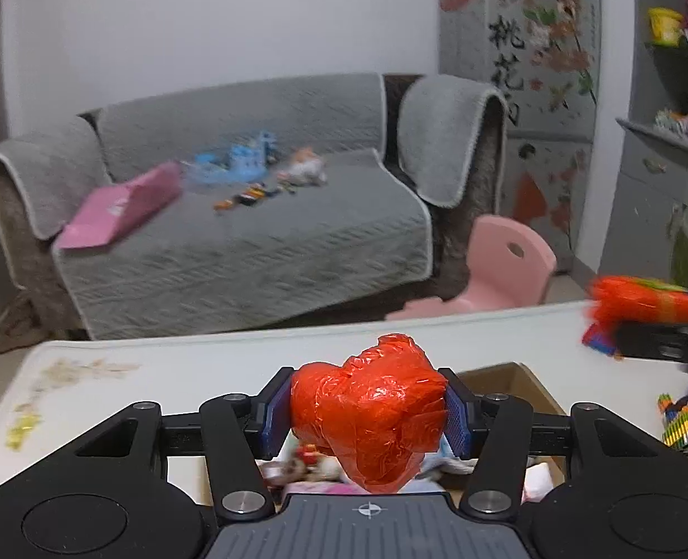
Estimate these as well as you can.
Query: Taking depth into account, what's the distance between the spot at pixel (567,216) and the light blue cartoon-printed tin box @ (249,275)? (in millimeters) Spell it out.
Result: No light blue cartoon-printed tin box in view.
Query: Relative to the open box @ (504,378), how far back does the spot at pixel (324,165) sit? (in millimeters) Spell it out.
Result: One thousand sixty-five millimetres.
